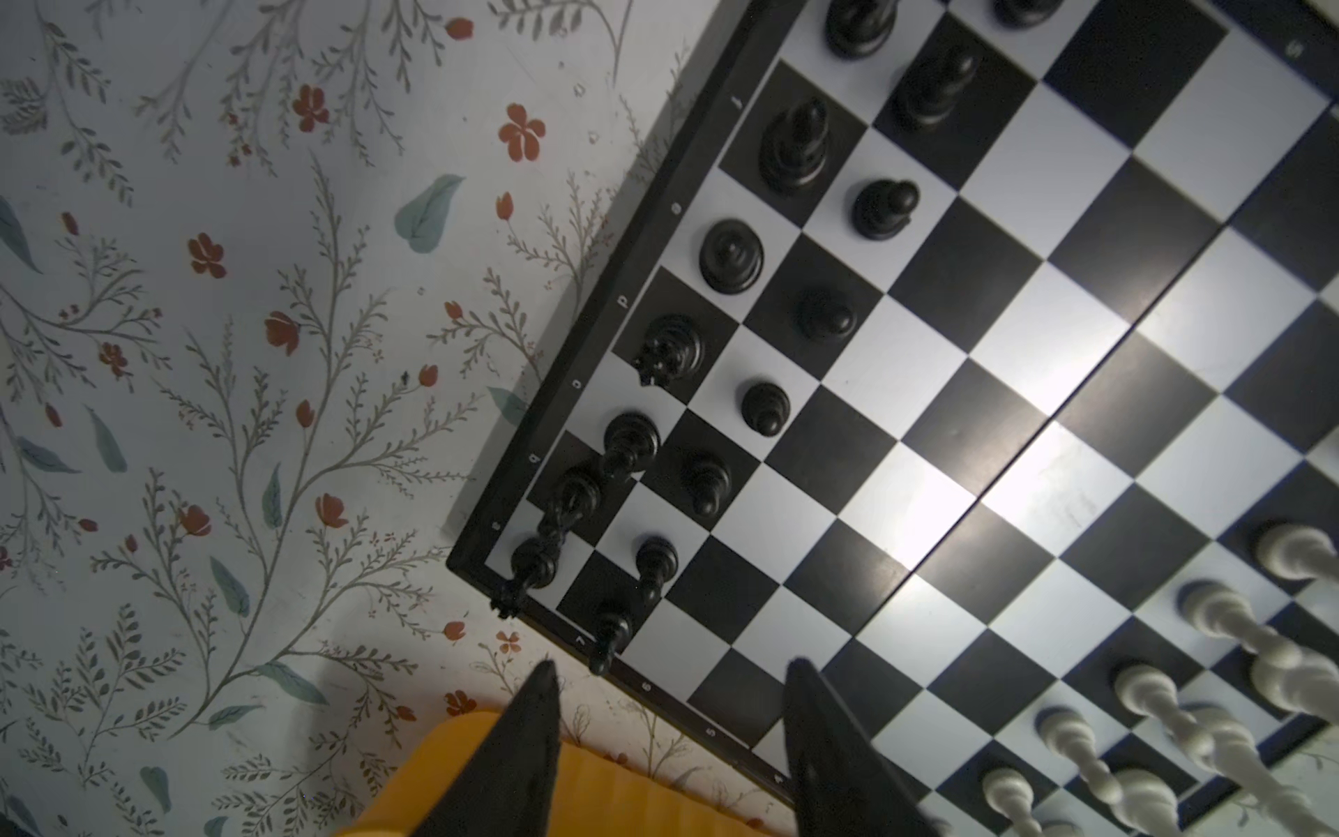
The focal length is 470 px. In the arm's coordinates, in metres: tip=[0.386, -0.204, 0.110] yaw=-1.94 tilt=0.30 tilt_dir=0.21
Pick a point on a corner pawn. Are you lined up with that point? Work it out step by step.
Corner pawn: at (612, 630)
Where the gripper would land: (701, 520)
Error right in the picture ≈ -0.032 m
Error up in the picture ≈ -0.040 m
Picture right, in the arm's axes = (cos(yaw), sin(yaw)) = (cos(-1.94), sin(-1.94)) = (-0.361, -0.933)
Picture up, in the arm's axes = (-sin(yaw), cos(yaw)) = (0.933, -0.361)
Move = error right · picture right + error up · picture up = -0.032 · (-0.361, -0.933) + (-0.040) · (0.933, -0.361) = (-0.026, 0.044) m
Goal = tip + move = (0.386, -0.204) + (-0.026, 0.044) = (0.360, -0.160) m
Length of the move = √((-0.026)² + 0.044²) = 0.051 m
Lined up (within 0.02 m)? 0.051 ≥ 0.02, so no
